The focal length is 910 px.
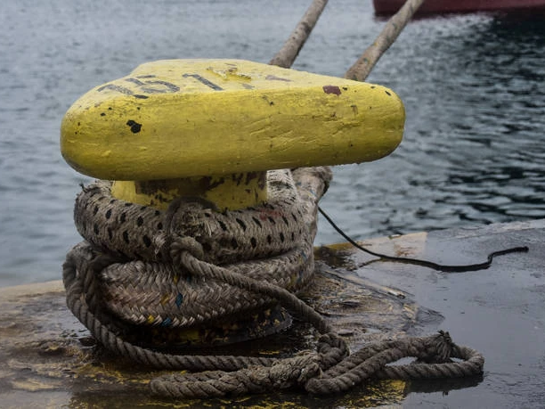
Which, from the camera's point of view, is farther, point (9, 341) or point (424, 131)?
point (424, 131)

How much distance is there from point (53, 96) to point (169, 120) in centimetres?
1340

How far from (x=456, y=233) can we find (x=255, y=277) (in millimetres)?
1605

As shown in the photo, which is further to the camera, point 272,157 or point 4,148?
point 4,148

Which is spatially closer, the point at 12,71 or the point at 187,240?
the point at 187,240

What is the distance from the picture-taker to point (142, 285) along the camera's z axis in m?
2.45

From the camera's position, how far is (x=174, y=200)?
2463 mm

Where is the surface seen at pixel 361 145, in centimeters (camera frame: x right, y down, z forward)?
(24, -16, 244)

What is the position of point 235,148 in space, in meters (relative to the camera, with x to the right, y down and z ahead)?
(-0.09, -0.14, 2.31)

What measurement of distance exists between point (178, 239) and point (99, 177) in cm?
26

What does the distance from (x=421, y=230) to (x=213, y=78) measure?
5.44 m

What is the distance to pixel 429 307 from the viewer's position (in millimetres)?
2908

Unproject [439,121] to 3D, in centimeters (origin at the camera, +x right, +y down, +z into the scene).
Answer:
(234, -116, 1277)

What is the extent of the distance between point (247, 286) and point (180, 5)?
40.7m

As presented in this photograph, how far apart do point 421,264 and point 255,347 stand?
42.3 inches

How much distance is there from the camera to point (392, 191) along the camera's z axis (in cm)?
881

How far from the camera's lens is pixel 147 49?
23.6 metres

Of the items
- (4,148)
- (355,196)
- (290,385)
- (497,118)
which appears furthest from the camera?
(497,118)

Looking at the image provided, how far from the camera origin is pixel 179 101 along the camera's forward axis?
2.27 metres

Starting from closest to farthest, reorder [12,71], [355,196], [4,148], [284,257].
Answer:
1. [284,257]
2. [355,196]
3. [4,148]
4. [12,71]

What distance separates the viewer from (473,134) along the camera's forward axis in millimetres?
11665

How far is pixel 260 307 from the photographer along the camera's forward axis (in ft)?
8.39

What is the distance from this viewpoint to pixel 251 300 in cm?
251
